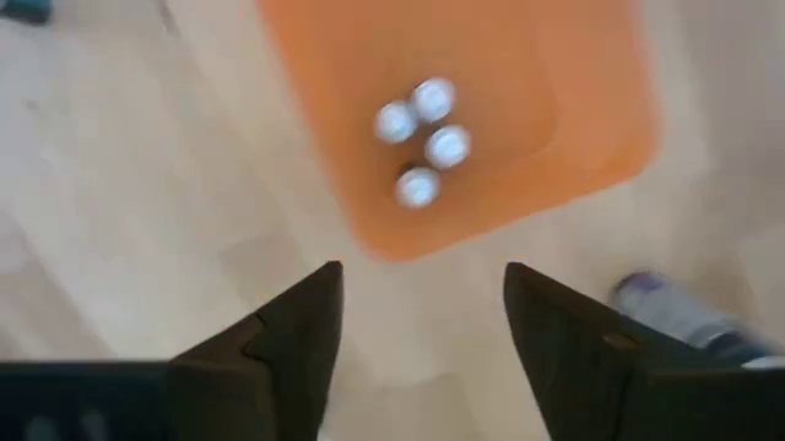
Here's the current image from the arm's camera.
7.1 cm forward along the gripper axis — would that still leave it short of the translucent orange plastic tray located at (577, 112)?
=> Yes
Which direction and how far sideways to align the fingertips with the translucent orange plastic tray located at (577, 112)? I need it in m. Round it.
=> Right: 0.09 m
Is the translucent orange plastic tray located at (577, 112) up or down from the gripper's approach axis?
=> Up
